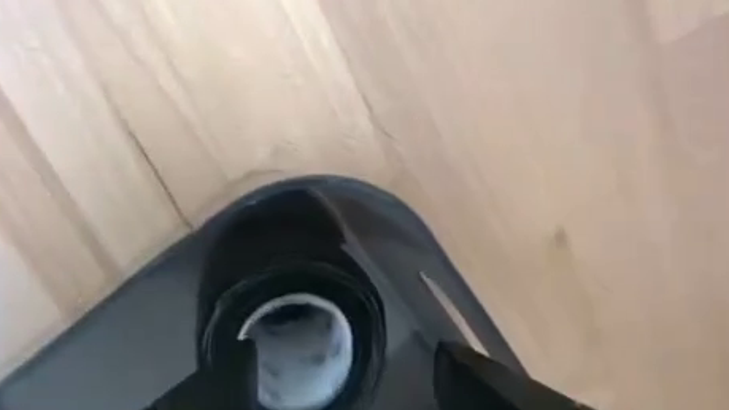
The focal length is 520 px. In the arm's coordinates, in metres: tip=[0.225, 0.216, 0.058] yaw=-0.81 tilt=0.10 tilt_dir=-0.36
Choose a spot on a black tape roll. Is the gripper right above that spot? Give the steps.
Black tape roll: at (300, 239)
Going straight down, the gripper lands at: (319, 272)
Offset right in the picture ≈ -0.005 m
Offset up in the picture ≈ 0.012 m
Picture right, in the arm's axes = (cos(yaw), sin(yaw)) = (cos(-0.81), sin(-0.81)) = (0.689, -0.724)
Picture up, in the arm's axes = (-sin(yaw), cos(yaw)) = (0.724, 0.689)
Move = offset right * picture right + offset up * picture up = -0.005 * (0.689, -0.724) + 0.012 * (0.724, 0.689) = (0.005, 0.012) m
New position = tip + move = (0.225, 0.216) + (0.005, 0.012) = (0.230, 0.228) m
Distance to move = sqrt(0.005^2 + 0.012^2) = 0.013 m
Lined up (within 0.02 m)? 0.013 < 0.02, so yes
